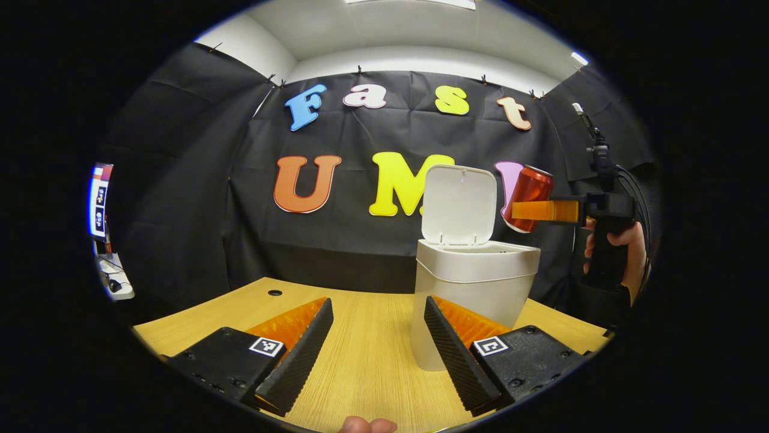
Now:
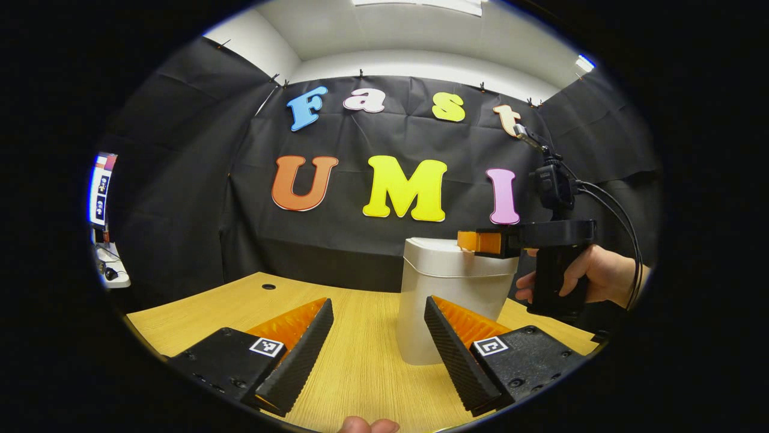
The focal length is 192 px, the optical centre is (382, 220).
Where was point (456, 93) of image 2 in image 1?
[459, 86]
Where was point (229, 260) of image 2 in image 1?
[234, 267]
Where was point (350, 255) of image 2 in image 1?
[358, 257]
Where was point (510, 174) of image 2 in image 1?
[519, 167]
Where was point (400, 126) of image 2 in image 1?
[403, 121]
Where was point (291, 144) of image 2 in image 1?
[292, 144]
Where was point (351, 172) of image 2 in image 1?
[355, 170]
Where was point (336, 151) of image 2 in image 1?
[339, 149]
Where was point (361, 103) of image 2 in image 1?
[361, 99]
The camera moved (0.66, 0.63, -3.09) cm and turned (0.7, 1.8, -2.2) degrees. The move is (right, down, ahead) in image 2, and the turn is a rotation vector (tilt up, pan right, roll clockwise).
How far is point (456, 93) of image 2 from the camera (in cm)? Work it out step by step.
Match in image 1: (459, 86)
Lens distortion: too large to triangulate
Estimated depth ≈ 83.7 cm
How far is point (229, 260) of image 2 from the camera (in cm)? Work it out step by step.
Match in image 1: (234, 267)
Lens distortion: too large to triangulate
Estimated depth ≈ 65.8 cm
